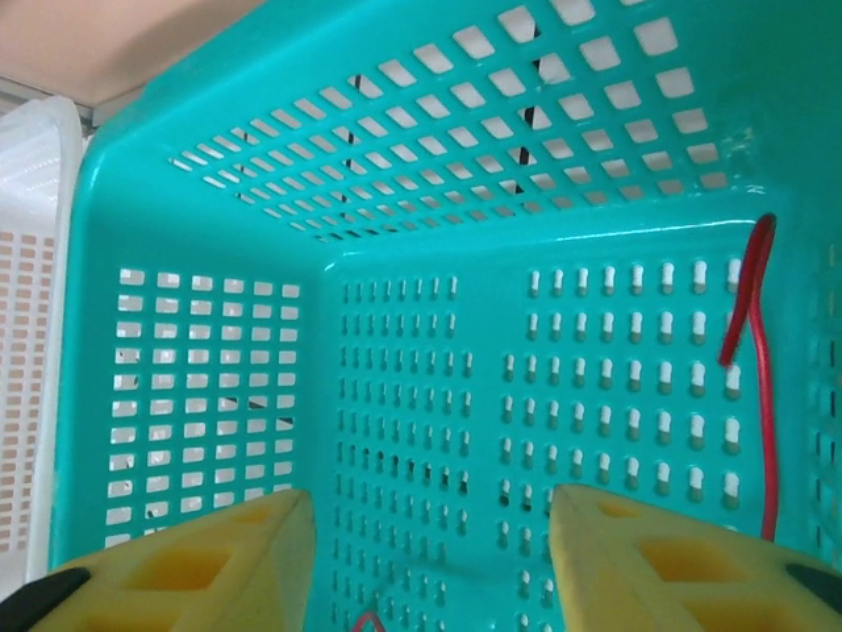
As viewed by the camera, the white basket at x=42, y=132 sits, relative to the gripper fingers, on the left.
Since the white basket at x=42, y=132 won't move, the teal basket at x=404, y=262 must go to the left in the image to meet it.
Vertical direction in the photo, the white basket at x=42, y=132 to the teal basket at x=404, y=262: down.
